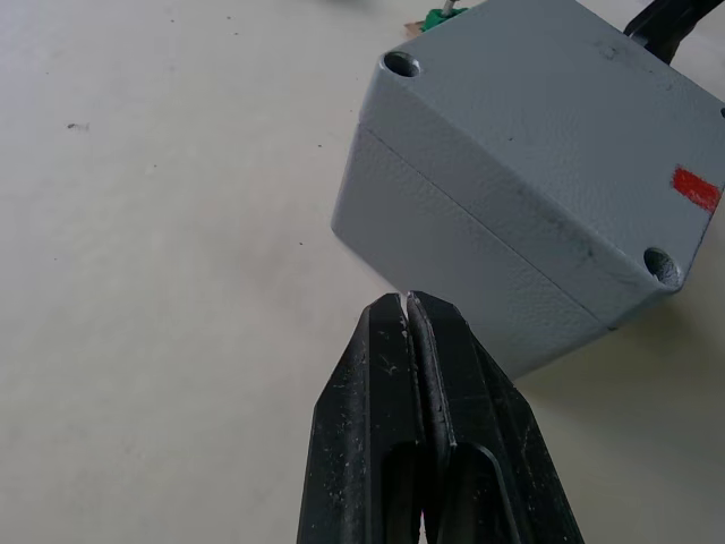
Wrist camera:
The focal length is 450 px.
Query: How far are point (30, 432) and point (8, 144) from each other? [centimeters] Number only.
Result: 8.2
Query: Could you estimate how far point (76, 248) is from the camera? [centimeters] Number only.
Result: 11.5
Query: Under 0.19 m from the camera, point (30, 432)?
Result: Yes.
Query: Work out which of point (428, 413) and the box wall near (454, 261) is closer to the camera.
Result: point (428, 413)
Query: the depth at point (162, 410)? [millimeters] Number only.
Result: 102
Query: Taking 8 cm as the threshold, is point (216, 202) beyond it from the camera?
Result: Yes.
